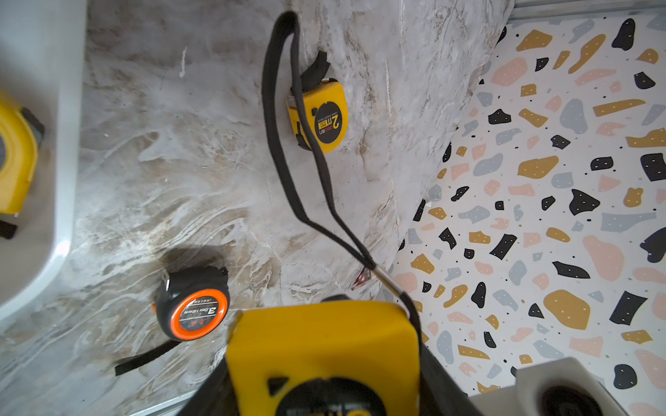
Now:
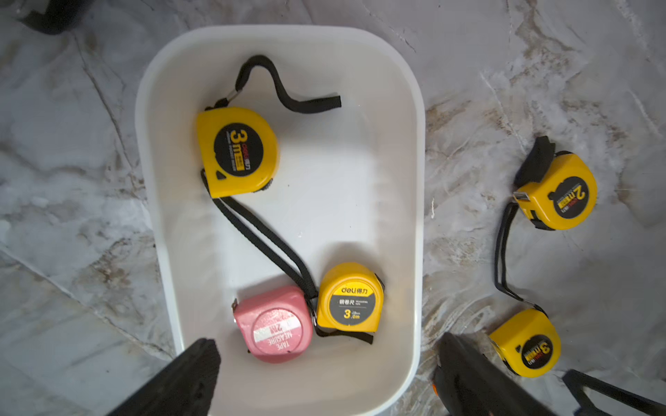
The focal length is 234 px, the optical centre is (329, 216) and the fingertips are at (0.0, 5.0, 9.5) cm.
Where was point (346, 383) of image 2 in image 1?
out of view
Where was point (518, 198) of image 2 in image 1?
[289, 105]
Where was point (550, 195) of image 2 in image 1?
[314, 110]
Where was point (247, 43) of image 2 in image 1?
out of view
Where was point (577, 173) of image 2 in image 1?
[337, 102]
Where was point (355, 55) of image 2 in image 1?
out of view
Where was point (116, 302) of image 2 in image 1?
out of view
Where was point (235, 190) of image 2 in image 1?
out of view
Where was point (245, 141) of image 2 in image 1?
out of view
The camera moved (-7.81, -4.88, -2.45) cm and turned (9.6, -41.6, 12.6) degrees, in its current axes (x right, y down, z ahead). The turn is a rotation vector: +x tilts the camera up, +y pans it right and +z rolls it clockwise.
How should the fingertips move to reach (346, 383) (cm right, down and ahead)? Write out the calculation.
Same point in image 1: out of view, so can't triangulate
Estimated depth ≈ 19.7 cm
Right of the camera ≈ 1.5 cm
Down from the camera ≈ 13.1 cm
Offset = (right, down, depth) - fingertips = (1.5, 13.1, 19.7) - (0.0, 5.0, 9.5) = (1.5, 8.1, 10.2) cm
If I closed now, would that point be between the fingertips? no
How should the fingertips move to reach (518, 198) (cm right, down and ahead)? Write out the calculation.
Same point in image 1: (289, 105)
Lens distortion: small
With the camera's turn undone = (289, 105) rotated by (-9.6, 41.6, -12.6) degrees = (447, 133)
Parallax in x = 447 - 518 = -71 px
Pixels from centre = 447 - 329 = 118 px
Depth = (focal length × move right - pixels from centre × move ahead) / parallax = (234 × (-7.81) - 118 × (-2.45)) / (-71) = (-1827.54 - (-289.1)) / (-71) = -1538.44 / (-71) = 21.7 cm
Right of the camera = (x - centre x) × depth / focal length = (518 - 329) × 21.7 / 234 = 17.5 cm
Down from the camera = (y - centre y) × depth / focal length = (198 - 216) × 21.7 / 234 = -1.7 cm
Offset = (right, down, depth) - fingertips = (17.5, -1.7, 21.7) - (0.0, 5.0, 9.5) = (17.5, -6.7, 12.2) cm
If I closed now, would that point be between the fingertips? no
